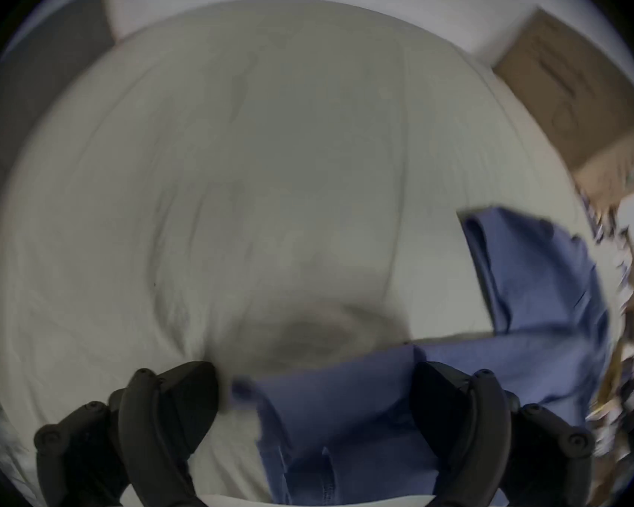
### What distance is pixel (325,177) from the camera at (inches)?
4.1 in

### Could you check which is nearer to the camera, pixel (454,282) or pixel (451,101)?
Pixel (454,282)

### camera to pixel (395,215) longer than camera to pixel (449,133)? (Y/N)
N

### Give me the depth of pixel (354,227). (in inches)
3.9 in

### I'd like the distance from the camera to pixel (309,186). (in inches)
4.0 in

